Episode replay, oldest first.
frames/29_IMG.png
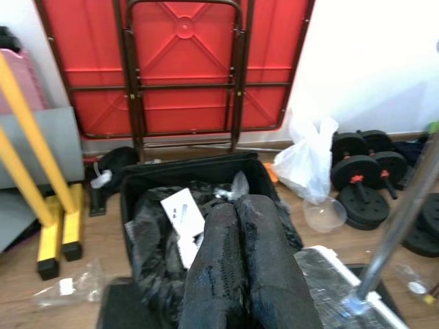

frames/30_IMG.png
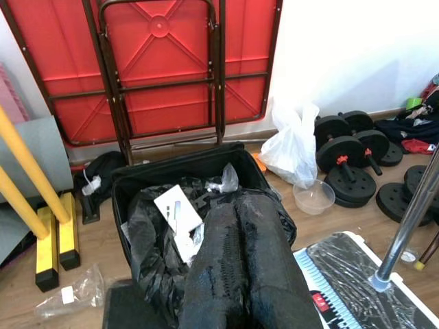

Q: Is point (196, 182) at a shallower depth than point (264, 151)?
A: yes
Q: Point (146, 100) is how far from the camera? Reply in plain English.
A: Point (146, 100) appears at a camera distance of 1.07 m.
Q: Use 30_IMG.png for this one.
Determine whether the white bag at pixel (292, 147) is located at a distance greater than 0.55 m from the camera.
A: yes
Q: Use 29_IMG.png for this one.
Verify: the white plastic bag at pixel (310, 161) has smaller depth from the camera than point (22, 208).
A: no
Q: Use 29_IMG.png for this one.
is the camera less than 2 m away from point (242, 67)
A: yes
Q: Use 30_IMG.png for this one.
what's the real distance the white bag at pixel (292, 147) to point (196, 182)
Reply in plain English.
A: The segment joining the white bag at pixel (292, 147) and point (196, 182) has a length of 0.47 m.
